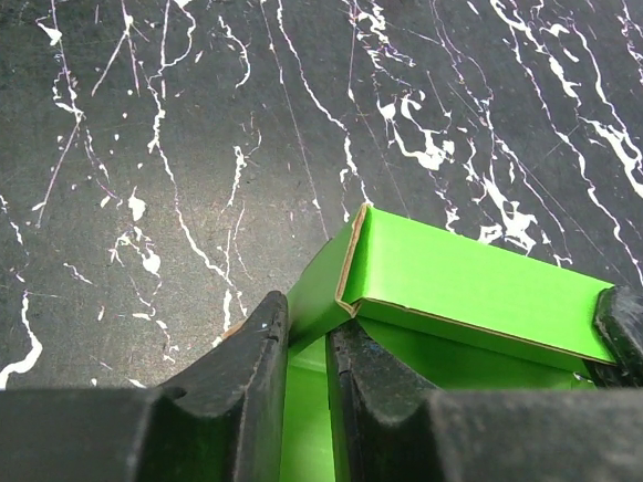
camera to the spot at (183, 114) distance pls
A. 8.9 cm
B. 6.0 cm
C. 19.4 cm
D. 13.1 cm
C.
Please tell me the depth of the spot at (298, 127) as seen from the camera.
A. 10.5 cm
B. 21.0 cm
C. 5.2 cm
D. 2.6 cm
B.
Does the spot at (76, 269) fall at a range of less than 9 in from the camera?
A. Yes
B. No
A.
